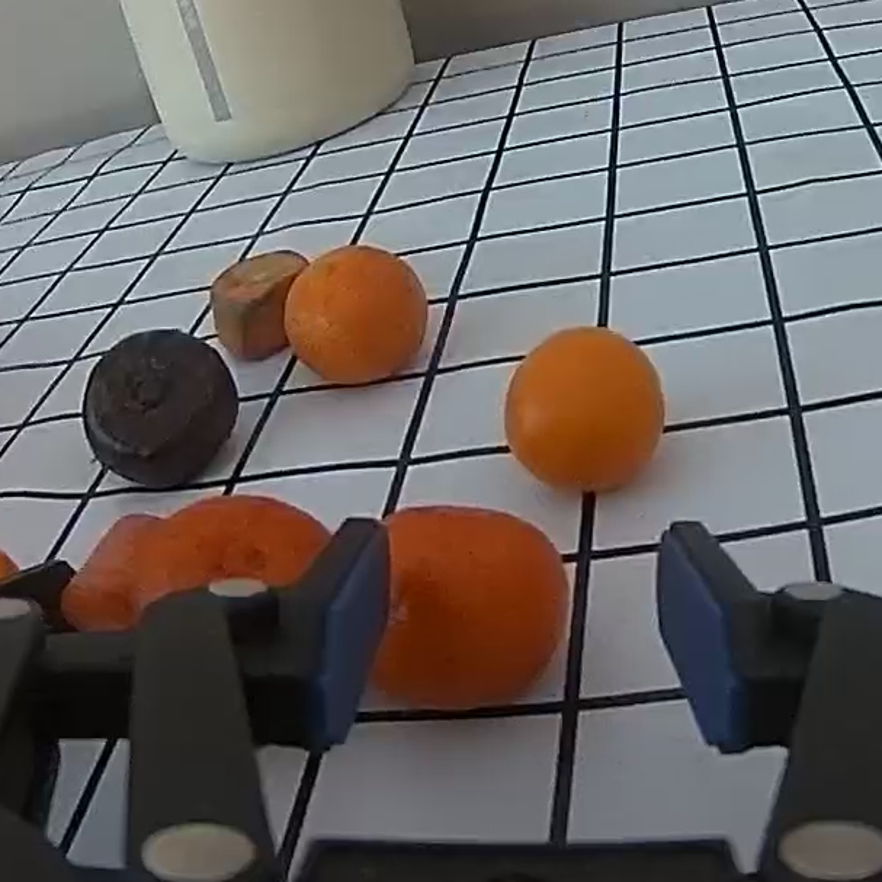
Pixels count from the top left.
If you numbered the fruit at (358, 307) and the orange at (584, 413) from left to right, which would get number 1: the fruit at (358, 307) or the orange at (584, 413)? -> The fruit.
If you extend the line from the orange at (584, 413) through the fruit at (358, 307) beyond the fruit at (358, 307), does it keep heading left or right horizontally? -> Left.
